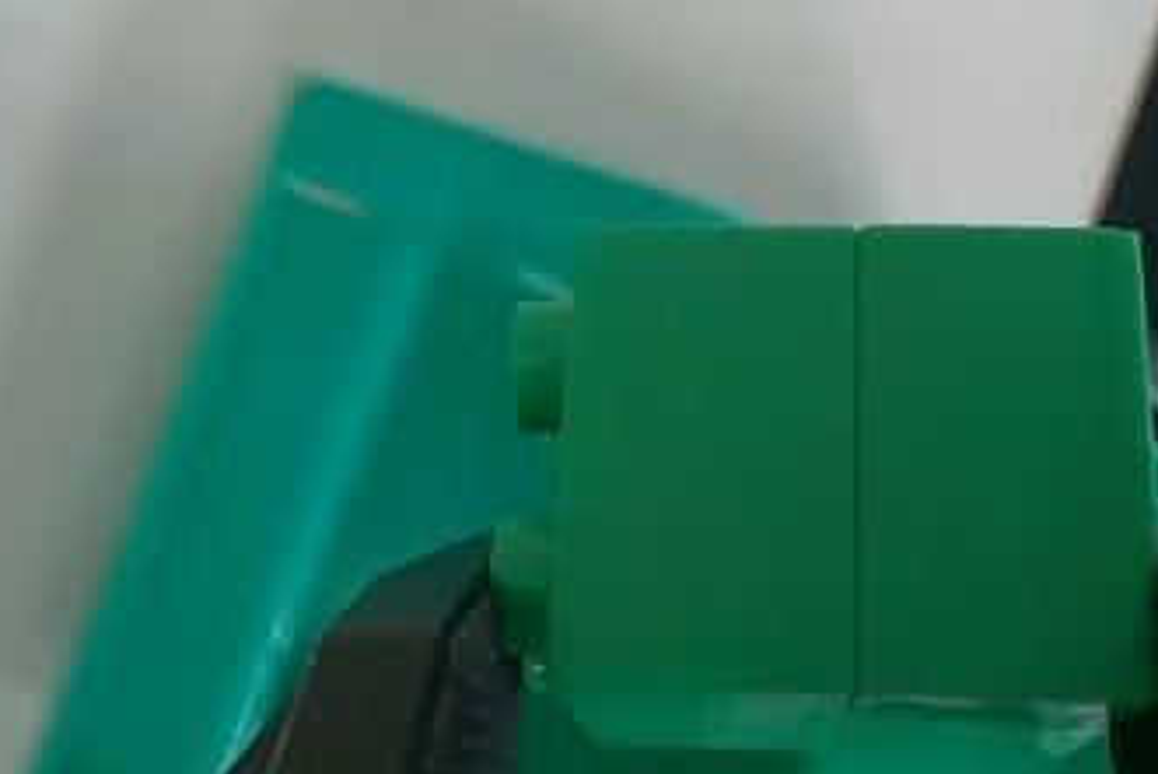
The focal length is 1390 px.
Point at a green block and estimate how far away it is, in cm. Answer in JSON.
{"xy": [1009, 527], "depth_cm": 8.9}
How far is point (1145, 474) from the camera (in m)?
0.090
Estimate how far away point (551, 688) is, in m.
0.088
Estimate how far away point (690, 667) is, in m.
0.088
